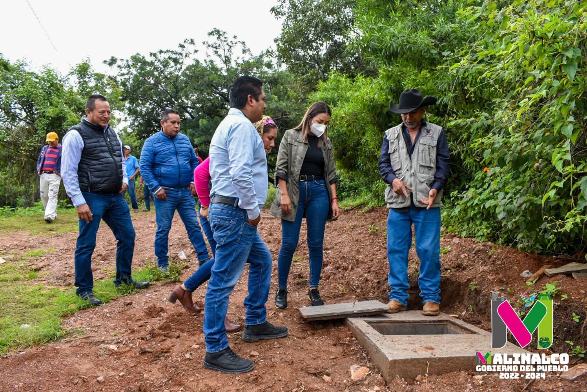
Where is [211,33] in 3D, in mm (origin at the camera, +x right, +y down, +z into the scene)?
(-3534, -7009, 17438)

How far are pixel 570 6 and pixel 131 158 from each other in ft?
36.7

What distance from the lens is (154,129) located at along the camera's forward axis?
18578mm

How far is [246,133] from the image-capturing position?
2803 mm

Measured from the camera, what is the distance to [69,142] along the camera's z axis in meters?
4.12

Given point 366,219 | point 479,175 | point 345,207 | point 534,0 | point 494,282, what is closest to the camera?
point 534,0

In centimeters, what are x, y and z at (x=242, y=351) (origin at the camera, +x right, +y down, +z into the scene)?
(-39, 120, 312)

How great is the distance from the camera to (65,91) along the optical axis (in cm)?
1370

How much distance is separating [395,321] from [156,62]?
16.8m

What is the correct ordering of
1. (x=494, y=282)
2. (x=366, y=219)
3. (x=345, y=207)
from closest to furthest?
(x=494, y=282) → (x=366, y=219) → (x=345, y=207)

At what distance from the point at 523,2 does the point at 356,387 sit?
2.69m

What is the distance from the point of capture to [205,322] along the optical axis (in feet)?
9.32

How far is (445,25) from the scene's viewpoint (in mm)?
5402

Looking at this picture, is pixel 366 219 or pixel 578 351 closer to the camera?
pixel 578 351

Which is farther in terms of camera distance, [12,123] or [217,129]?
[12,123]

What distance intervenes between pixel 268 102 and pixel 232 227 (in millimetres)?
13530

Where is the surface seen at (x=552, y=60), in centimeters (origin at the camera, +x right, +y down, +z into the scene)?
(162, -85, 253)

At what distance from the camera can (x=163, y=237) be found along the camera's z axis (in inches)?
206

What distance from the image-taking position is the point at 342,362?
2.99m

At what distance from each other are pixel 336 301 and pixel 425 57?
357 centimetres

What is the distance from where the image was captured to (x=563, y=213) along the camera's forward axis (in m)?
3.21

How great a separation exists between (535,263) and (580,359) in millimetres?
1145

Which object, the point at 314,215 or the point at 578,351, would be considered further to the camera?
the point at 314,215
